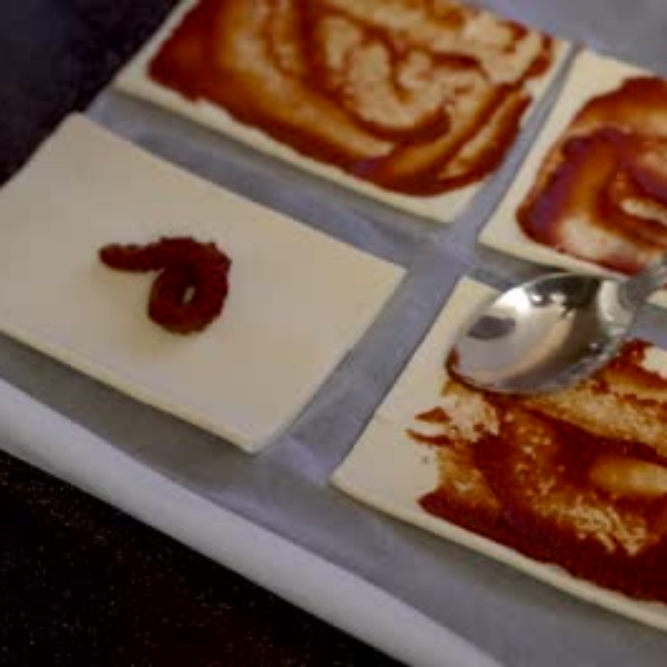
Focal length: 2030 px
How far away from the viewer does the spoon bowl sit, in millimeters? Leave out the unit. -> 563
